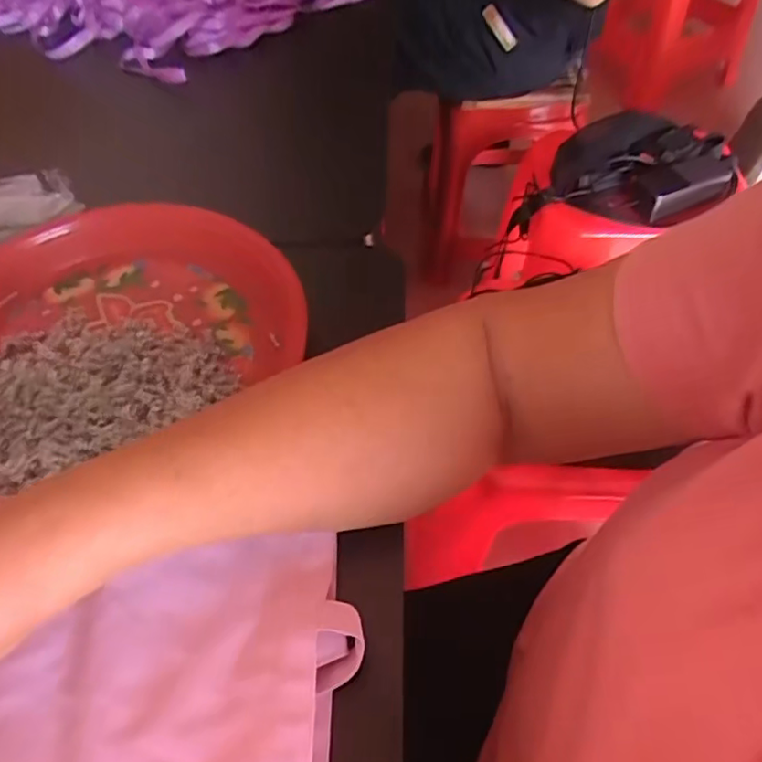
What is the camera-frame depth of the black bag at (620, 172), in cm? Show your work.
Edges: (523, 193), (736, 182)
Physical size parallel to the image plane ≈ 32.7 cm
Apparent size = √((736 - 523)² + (193 - 182)²) = 213 px
Focal length ≈ 610 px
Depth = focal length · physical size / apparent size = 610 · 32.7 / 213 = 93.6 cm
